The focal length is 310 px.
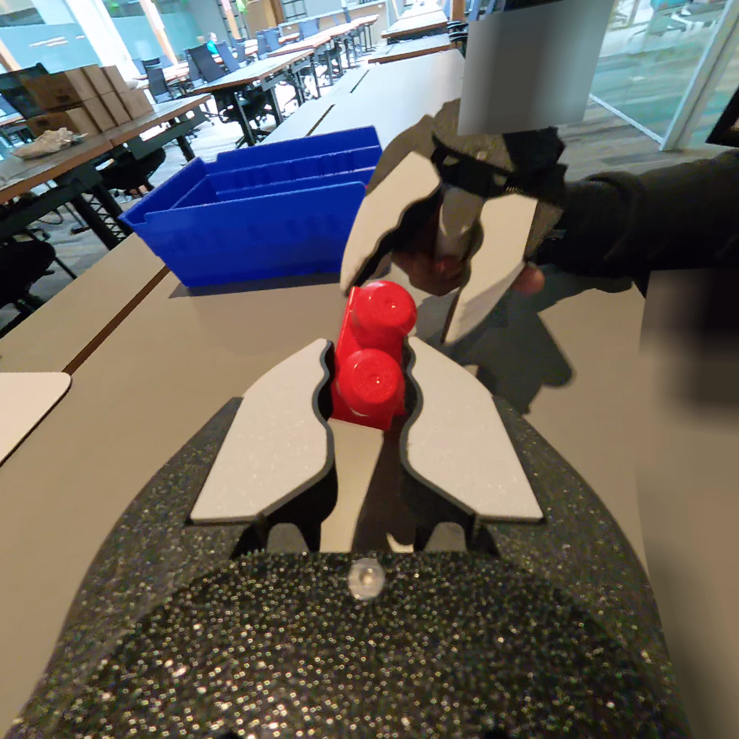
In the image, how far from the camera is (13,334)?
1.370ft

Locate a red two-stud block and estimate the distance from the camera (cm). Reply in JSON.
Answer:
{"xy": [372, 360], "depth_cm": 11.7}

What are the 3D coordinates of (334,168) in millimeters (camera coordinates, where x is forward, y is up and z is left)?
(474, 307, 54)

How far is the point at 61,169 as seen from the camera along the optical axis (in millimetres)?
1422

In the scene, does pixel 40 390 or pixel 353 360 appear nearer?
pixel 353 360

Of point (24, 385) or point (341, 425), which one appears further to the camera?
point (24, 385)

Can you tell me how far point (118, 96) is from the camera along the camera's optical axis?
6.467ft

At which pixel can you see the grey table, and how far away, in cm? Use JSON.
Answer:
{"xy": [160, 360], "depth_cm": 33.6}

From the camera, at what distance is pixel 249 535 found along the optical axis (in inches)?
2.39

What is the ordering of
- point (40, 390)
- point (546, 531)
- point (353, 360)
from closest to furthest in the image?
point (546, 531) → point (353, 360) → point (40, 390)

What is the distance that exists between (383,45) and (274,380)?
213.83 inches

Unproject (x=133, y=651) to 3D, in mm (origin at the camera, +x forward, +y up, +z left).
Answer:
(42, -38, 32)

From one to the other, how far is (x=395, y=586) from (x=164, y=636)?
34mm

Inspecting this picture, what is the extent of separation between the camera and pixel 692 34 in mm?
2515

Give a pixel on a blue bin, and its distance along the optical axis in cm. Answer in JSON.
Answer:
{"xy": [256, 224], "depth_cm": 34.3}

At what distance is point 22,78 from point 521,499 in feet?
10.346

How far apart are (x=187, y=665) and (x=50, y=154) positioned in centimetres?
254.0

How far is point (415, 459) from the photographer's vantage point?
75 mm

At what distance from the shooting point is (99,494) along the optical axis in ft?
0.788

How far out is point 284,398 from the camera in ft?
0.306
